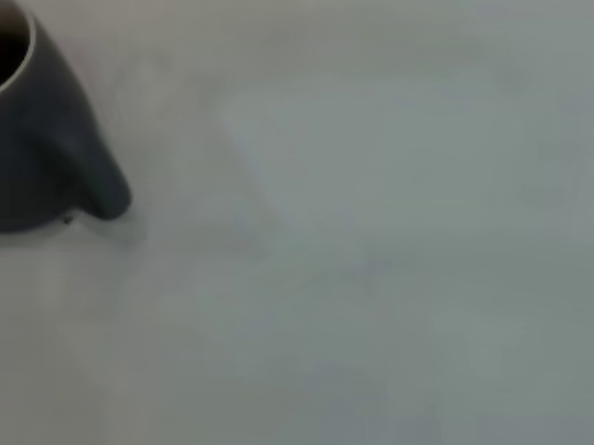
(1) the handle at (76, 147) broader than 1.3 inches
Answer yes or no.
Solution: No
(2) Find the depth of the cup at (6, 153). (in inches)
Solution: 18.9 inches
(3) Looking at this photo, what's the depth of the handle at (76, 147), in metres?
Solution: 0.499 metres
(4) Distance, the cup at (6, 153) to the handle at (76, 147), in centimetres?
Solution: 3.0 centimetres
